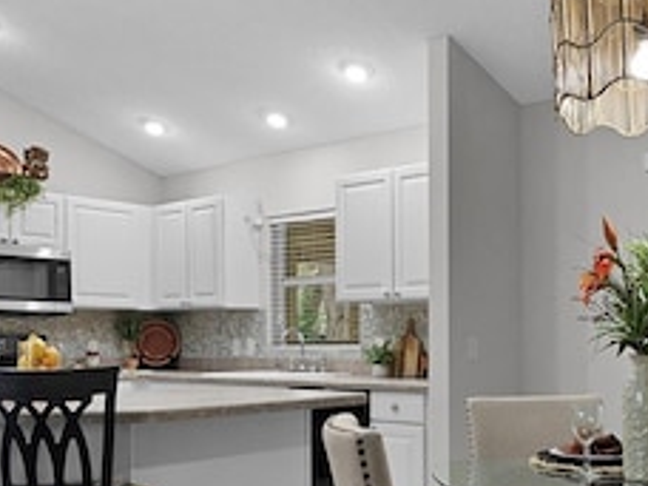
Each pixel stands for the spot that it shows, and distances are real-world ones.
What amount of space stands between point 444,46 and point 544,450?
2384 millimetres

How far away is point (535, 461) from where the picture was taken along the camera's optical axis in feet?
8.09

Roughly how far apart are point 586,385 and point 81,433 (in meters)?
2.68

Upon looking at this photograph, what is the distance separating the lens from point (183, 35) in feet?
17.3

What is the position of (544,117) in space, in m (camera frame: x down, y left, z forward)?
(-0.65, -1.17, 4.88)

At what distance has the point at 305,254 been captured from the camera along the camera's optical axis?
6.45 metres

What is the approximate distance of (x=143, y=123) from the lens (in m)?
6.58

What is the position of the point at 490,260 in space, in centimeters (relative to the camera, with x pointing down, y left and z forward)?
(9, -86, 468)

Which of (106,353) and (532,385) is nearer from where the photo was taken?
(532,385)

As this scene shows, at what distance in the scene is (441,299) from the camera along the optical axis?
4.41 m

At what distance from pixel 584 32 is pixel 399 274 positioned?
2.97 meters

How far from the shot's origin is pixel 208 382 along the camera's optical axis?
5.65 m

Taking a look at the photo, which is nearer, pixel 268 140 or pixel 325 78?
pixel 325 78

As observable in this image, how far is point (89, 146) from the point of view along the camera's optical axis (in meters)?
7.02

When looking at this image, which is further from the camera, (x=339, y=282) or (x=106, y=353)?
(x=106, y=353)

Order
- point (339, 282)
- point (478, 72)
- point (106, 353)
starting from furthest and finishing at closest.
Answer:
point (106, 353), point (339, 282), point (478, 72)

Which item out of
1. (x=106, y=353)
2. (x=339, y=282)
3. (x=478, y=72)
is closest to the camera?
(x=478, y=72)

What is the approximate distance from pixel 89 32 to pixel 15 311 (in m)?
1.89

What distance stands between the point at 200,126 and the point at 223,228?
68cm

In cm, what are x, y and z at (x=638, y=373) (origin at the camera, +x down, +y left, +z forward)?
(33, -81, 227)

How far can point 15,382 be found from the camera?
2783mm

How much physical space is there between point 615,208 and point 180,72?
2.68 metres

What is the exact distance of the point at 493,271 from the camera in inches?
184
